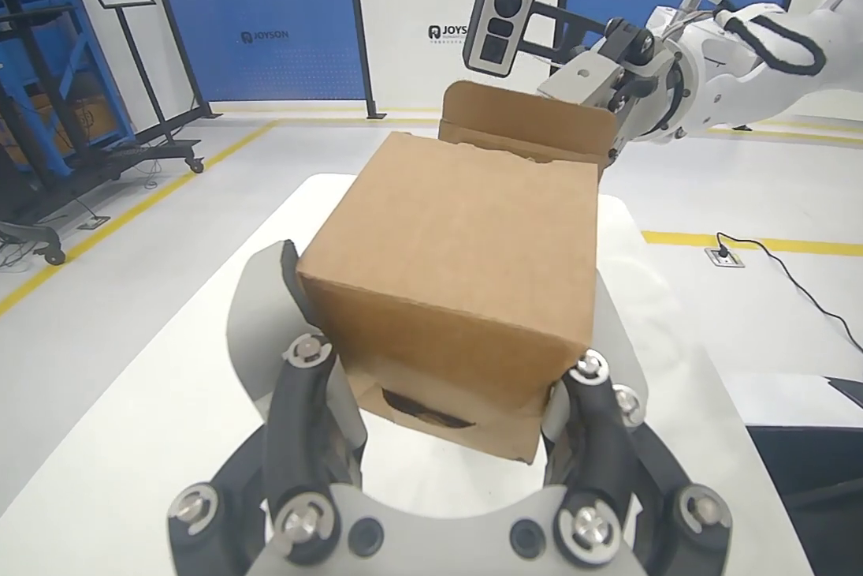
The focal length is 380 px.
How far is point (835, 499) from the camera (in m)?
0.525
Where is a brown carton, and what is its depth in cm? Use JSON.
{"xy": [451, 274], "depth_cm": 9.4}
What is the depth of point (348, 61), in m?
2.926
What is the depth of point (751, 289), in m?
1.379
